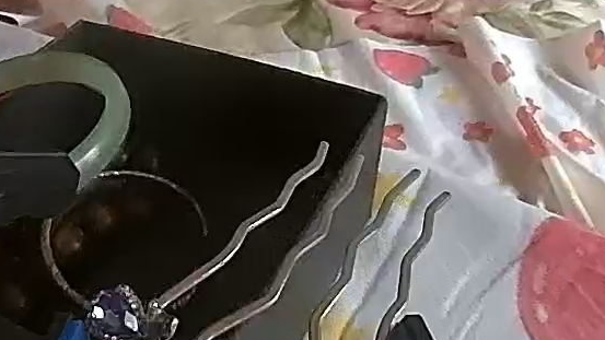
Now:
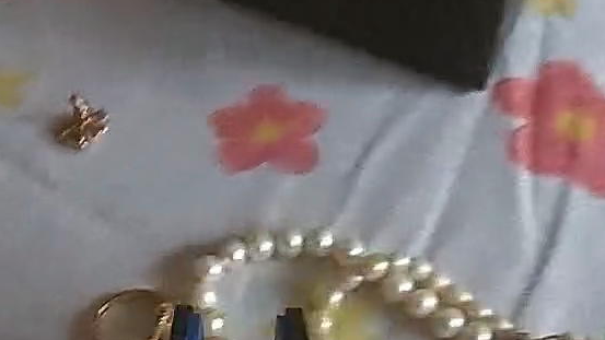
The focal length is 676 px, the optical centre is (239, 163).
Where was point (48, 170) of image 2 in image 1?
out of view
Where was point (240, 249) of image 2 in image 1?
out of view
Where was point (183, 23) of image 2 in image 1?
out of view
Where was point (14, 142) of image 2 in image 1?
out of view
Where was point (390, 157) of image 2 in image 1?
out of view
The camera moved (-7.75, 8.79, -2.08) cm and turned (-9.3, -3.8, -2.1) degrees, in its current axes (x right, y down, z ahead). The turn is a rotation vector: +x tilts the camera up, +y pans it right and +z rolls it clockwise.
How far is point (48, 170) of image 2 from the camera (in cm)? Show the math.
In image 1: out of view, so can't triangulate
Depth: about 19.5 cm
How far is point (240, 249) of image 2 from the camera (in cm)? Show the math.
In image 1: out of view, so can't triangulate
Depth: about 17.2 cm
